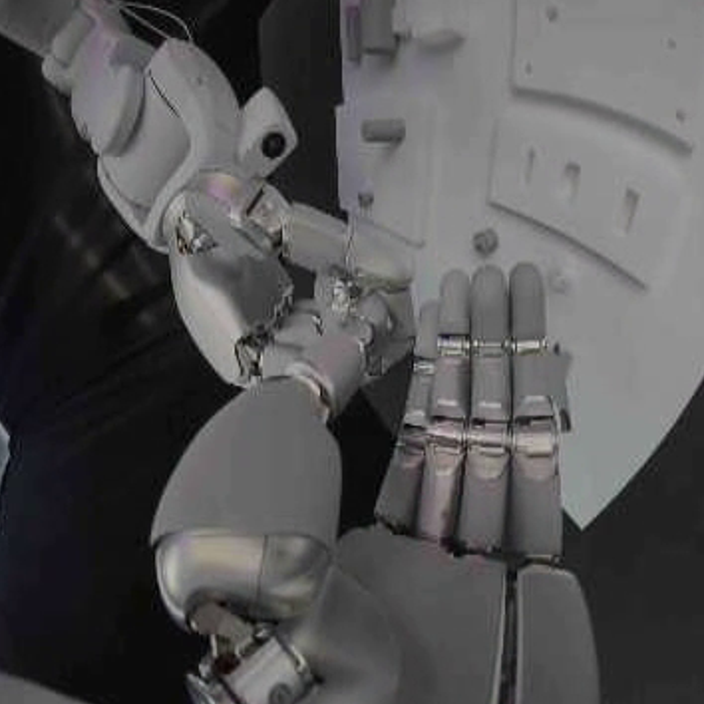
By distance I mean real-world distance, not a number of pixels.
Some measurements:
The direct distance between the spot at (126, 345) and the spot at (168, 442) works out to 794 mm.
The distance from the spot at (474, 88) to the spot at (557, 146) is 74 mm.
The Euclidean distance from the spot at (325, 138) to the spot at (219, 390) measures 989 mm.
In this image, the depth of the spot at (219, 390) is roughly 1093 mm.
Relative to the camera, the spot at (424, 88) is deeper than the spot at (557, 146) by 72 mm.
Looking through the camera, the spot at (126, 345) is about 1289 mm away.
